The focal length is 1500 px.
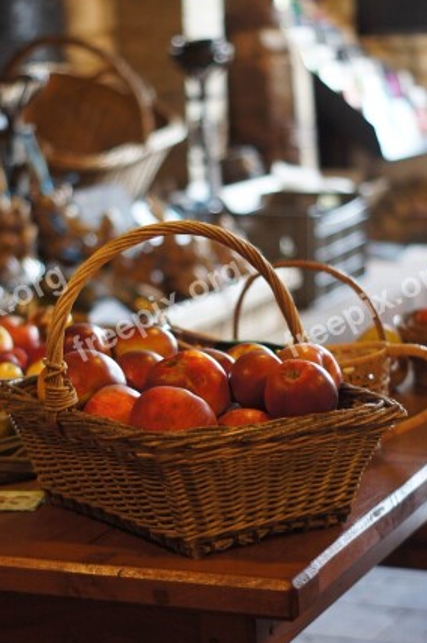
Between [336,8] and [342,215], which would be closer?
[342,215]

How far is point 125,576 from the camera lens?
1.83 meters

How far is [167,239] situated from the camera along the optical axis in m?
4.54

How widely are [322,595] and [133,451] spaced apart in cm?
37

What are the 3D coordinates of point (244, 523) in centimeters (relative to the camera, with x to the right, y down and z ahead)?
(4, 25, 187)

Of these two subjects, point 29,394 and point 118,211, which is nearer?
point 29,394

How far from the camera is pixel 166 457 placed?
1.79 meters

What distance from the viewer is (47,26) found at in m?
6.20

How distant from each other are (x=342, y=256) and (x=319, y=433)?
3.39m

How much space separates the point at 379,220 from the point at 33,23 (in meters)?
3.33

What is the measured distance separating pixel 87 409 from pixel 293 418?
314 millimetres

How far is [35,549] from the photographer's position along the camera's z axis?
6.32ft

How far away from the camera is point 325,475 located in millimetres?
1909

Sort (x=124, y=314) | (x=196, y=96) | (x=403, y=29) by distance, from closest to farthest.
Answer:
(x=124, y=314) → (x=196, y=96) → (x=403, y=29)

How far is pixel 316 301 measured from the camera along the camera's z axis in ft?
16.4

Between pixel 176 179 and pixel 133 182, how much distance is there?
47.0 inches

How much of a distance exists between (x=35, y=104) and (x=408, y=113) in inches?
120

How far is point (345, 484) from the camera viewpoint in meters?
1.93

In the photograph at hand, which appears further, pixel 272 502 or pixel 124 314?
pixel 124 314

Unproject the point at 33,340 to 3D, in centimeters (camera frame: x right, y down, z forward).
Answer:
(-32, 3, 265)

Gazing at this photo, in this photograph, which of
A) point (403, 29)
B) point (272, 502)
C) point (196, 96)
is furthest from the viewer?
point (403, 29)

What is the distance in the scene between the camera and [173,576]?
71.2 inches

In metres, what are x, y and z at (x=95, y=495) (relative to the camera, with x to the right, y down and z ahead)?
(-0.16, 0.23, 1.98)
